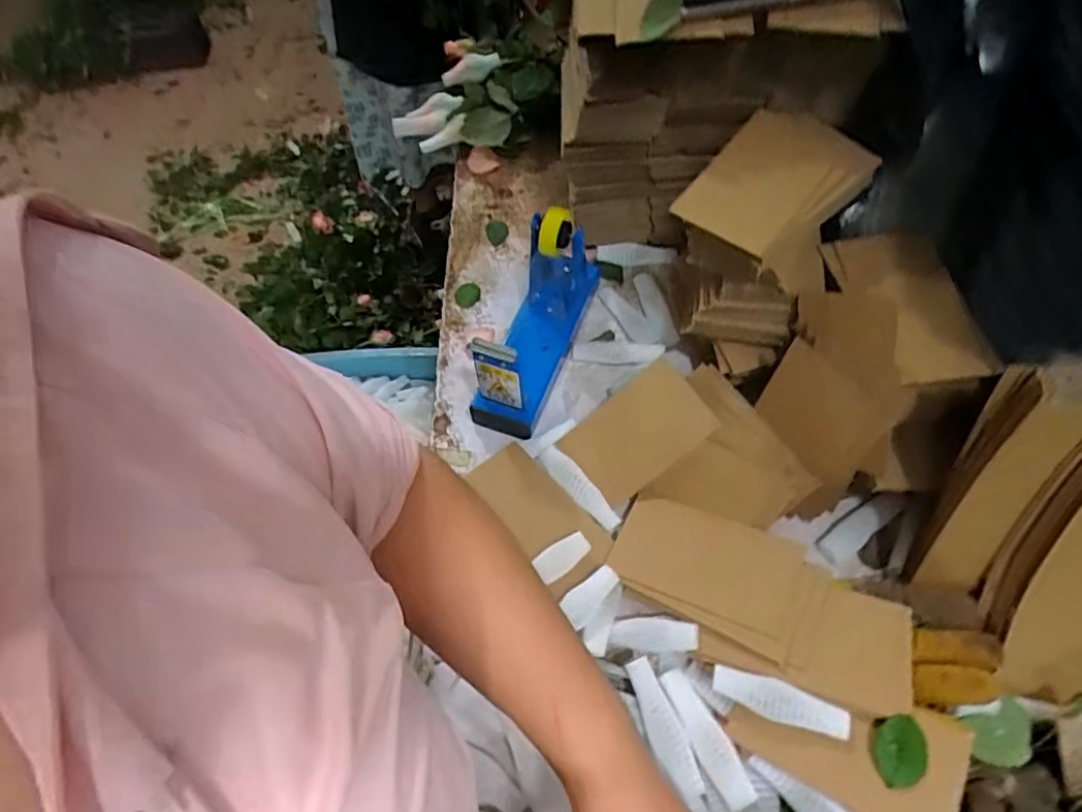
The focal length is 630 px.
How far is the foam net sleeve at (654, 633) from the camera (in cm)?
49.0
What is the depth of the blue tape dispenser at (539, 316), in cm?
61.5
